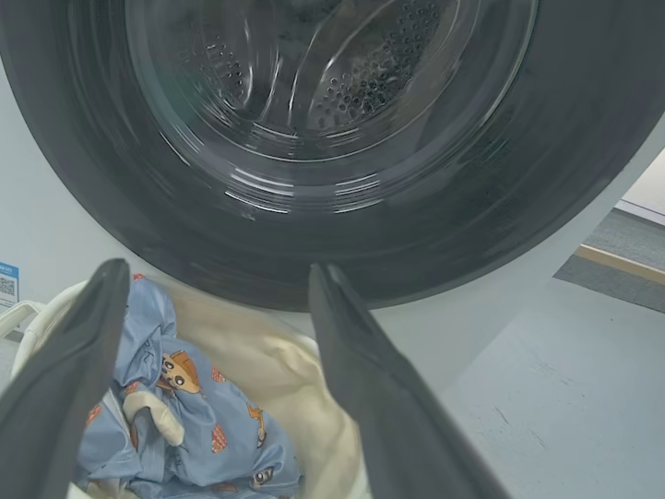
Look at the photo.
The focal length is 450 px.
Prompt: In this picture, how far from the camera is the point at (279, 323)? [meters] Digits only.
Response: 0.483

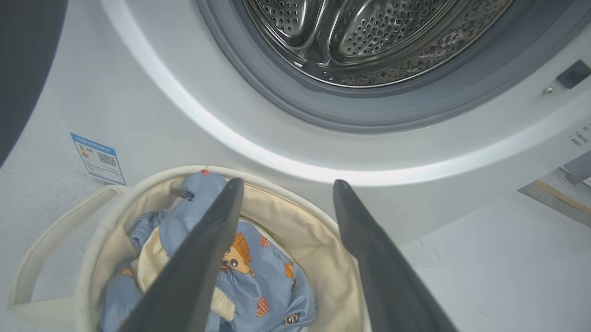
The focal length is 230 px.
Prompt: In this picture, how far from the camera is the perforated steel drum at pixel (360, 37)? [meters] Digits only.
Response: 0.488

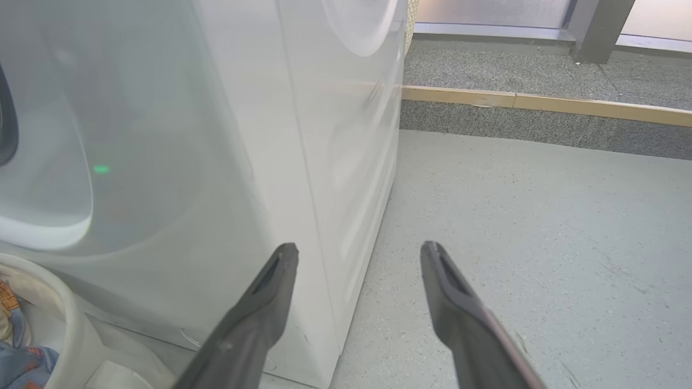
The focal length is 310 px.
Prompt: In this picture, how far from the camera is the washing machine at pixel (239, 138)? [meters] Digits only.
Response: 0.119

